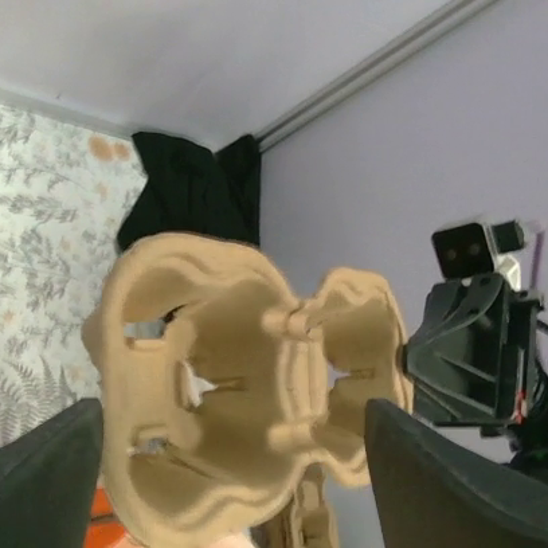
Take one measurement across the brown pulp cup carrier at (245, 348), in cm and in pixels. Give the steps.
Actual span ≈ 10.3 cm
Edges: (231, 243), (269, 518)
Span in pixels = √((269 - 231)² + (518 - 243)²) = 278 px
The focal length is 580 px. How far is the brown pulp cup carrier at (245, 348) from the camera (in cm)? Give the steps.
Distance from the camera = focal length × actual span / span in pixels = 580 × 10.3 / 278 = 21.5 cm
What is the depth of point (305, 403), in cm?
24.6
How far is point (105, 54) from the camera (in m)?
0.713
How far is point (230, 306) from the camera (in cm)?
22.9
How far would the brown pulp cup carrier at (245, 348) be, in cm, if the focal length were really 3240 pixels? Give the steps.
Distance from the camera = focal length × actual span / span in pixels = 3240 × 10.3 / 278 = 120.0 cm
